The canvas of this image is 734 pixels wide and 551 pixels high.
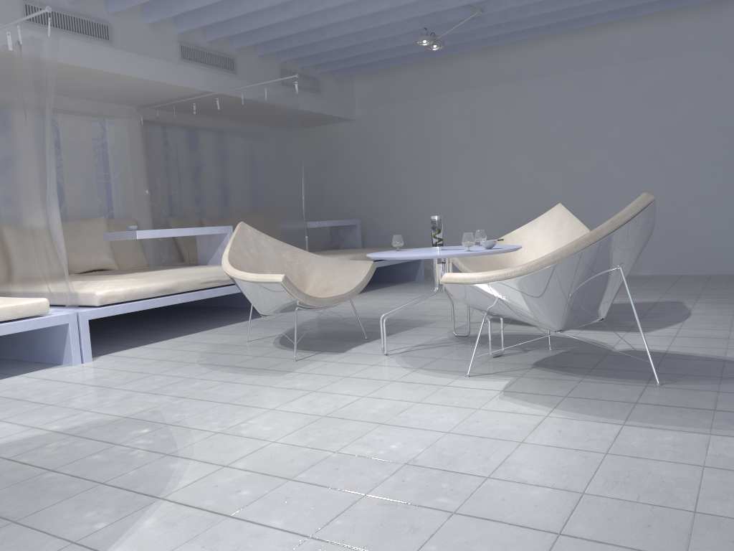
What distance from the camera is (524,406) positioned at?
2337 mm

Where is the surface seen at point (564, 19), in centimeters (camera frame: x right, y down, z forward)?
(182, -236, 587)

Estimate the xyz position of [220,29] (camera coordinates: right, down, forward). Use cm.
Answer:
(-133, -222, 575)

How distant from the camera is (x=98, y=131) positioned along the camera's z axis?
6257 mm

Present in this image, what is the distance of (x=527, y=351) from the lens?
3.26 m

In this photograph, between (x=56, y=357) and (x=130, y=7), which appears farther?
(x=130, y=7)

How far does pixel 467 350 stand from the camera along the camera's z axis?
3.37 m

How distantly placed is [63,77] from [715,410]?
199 inches

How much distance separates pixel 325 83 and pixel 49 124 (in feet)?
14.5

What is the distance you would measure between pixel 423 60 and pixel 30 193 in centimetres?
504

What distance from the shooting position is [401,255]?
311 cm

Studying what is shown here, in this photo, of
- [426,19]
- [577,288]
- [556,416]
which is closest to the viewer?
[556,416]

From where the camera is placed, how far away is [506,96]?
23.1 feet

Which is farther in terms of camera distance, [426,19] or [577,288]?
[426,19]

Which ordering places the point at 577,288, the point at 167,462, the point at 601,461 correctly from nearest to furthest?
the point at 601,461
the point at 167,462
the point at 577,288

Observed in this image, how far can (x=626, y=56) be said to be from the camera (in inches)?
250

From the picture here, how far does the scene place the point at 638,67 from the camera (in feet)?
20.7

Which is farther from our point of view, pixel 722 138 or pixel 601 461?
pixel 722 138

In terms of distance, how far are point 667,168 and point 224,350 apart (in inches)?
189

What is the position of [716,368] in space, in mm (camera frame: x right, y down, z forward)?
(1486, 395, 2702)

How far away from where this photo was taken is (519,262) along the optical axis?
436 cm

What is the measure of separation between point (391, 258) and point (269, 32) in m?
3.67

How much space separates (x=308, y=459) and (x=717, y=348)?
2.20 metres
